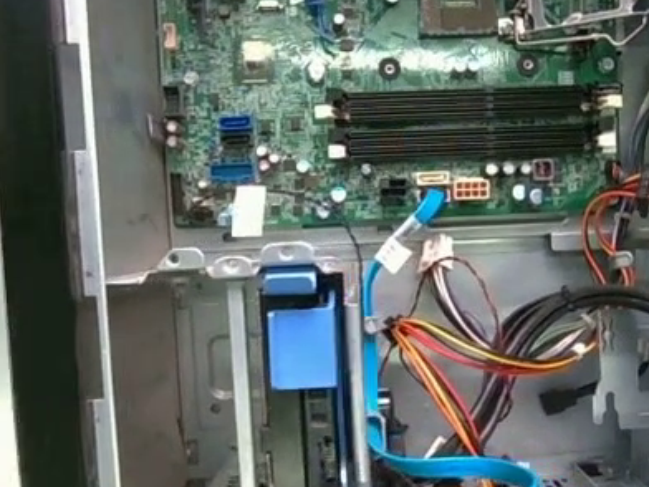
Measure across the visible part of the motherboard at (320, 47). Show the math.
Actual span ≈ 24.3 cm
Edges: (161, 47), (616, 47)
Span in pixels = 616 - 161 = 455 px
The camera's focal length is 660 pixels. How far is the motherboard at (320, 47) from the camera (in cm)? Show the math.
Distance from the camera = focal length · actual span / span in pixels = 660 · 24.3 / 455 = 35.2 cm
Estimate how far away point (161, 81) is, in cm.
34.5
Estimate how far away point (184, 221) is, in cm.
34.6
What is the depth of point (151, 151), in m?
0.328
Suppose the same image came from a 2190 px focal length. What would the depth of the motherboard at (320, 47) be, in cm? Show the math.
Distance from the camera = focal length · actual span / span in pixels = 2190 · 24.3 / 455 = 117.0 cm
